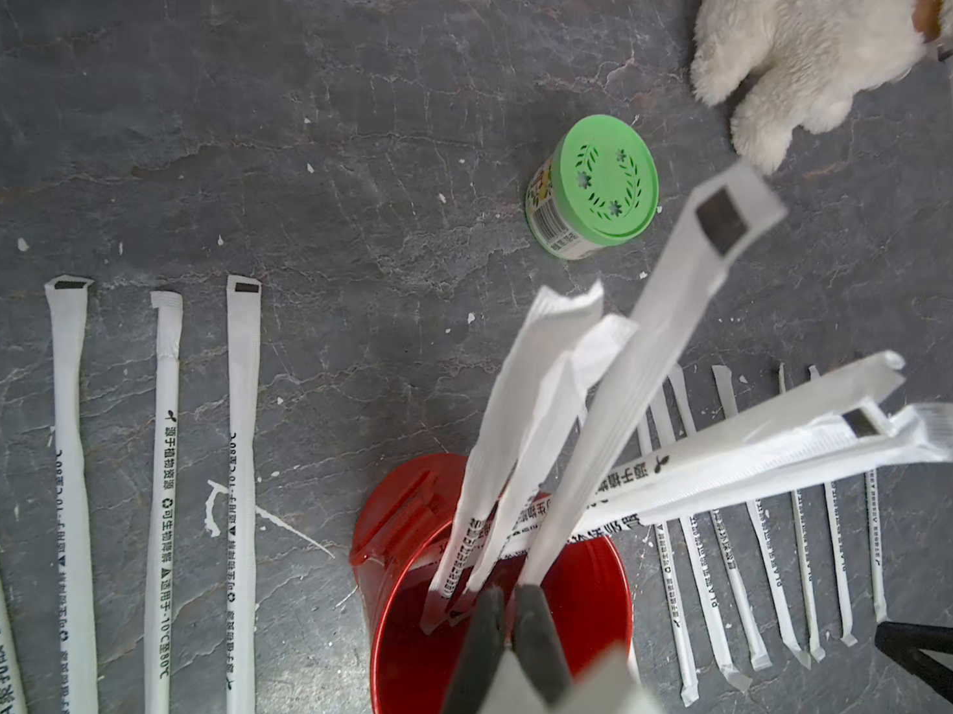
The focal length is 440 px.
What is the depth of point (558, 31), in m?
0.301
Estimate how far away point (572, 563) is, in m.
0.190
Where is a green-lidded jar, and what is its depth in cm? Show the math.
Location: (591, 198)
Endpoints: (549, 159), (643, 229)
Apparent size = sqrt((643 - 549)^2 + (229 - 159)^2) = 117 px
True size: about 6.7 cm
Depth = focal length * true size / apparent size = 440 * 6.7 / 117 = 25.2 cm
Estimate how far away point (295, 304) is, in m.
0.227
